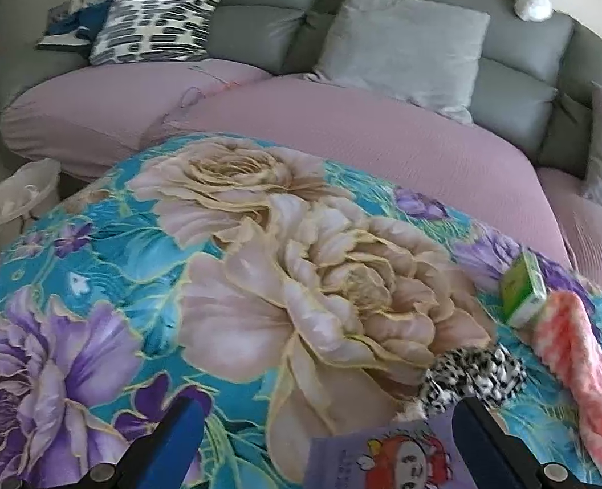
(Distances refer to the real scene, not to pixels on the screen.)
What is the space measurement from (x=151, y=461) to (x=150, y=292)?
19.8 centimetres

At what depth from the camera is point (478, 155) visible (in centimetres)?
59.1

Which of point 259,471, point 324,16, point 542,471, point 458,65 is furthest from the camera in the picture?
point 324,16

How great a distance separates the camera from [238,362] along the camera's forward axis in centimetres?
22.0

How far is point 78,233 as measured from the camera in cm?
29.0

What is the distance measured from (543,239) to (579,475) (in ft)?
1.19

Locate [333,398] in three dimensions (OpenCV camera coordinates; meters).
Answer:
(0.020, 0.099, 0.211)

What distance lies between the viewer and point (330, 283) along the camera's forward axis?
0.28 metres

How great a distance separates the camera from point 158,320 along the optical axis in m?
0.24

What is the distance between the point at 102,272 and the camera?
0.849 ft

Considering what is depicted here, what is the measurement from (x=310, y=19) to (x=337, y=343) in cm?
107.7

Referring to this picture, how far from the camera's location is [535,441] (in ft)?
0.61

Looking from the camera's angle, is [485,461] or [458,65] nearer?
[485,461]

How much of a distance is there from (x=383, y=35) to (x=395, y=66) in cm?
10.5

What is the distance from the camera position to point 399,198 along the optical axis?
0.41m

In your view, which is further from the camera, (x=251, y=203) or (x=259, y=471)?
(x=251, y=203)

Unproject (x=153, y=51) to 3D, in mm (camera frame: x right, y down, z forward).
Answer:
(-449, -605, 885)

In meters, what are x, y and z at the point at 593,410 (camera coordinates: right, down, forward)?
(0.233, 0.120, 0.182)

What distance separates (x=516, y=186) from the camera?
0.54m

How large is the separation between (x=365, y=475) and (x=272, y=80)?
0.83 m

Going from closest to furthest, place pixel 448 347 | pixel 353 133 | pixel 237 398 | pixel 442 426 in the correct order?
pixel 442 426
pixel 237 398
pixel 448 347
pixel 353 133

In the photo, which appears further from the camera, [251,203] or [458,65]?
[458,65]

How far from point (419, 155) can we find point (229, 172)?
307 millimetres
